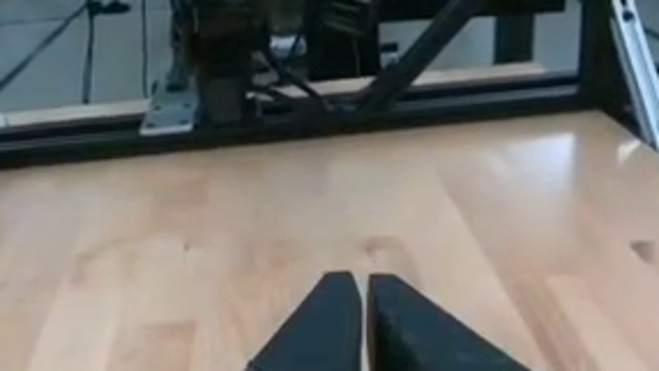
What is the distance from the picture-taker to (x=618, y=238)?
1.658 ft

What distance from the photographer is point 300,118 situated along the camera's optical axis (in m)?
0.706

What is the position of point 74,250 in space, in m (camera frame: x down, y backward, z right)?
(0.047, -0.537, -0.186)

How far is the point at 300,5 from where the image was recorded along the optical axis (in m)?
0.502

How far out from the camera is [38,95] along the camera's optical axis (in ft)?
10.861

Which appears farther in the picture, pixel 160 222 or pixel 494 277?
pixel 160 222

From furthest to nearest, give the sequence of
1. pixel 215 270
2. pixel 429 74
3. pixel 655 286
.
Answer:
pixel 429 74
pixel 215 270
pixel 655 286

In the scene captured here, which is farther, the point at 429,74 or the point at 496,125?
the point at 429,74

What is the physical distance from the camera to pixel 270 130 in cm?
70.7

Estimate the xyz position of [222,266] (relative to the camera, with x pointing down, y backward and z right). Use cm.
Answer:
(5.4, -50.3, -7.3)

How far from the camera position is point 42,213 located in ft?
1.963

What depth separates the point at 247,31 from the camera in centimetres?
68.4

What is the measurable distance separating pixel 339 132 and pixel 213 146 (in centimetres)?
12.1

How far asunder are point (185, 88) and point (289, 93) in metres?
0.113

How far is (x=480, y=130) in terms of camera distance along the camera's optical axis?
27.63 inches

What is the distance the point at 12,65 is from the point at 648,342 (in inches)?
153.79

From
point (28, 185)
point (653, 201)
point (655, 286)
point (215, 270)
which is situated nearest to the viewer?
point (655, 286)

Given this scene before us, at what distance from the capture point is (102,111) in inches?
31.79

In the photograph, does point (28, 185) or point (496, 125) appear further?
point (496, 125)

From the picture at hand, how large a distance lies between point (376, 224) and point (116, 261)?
187 millimetres

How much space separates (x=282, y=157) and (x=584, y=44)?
0.308 metres

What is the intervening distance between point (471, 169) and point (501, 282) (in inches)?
6.99

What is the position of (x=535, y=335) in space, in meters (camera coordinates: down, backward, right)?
(0.082, -0.412, 0.112)
